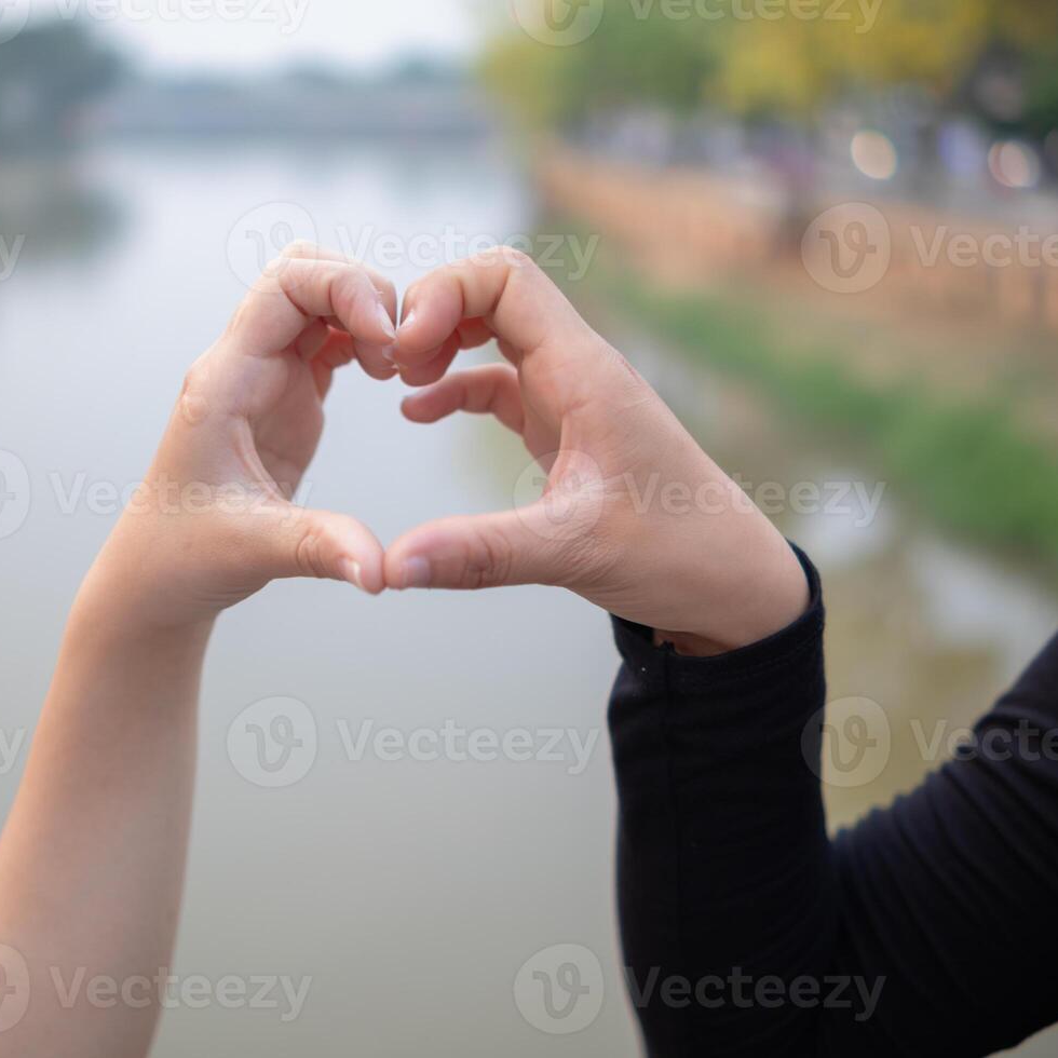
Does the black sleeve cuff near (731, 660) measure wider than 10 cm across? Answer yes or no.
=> no
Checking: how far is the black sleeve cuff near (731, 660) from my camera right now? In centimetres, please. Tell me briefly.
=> The estimated depth of the black sleeve cuff near (731, 660) from the camera is 48.6 cm.
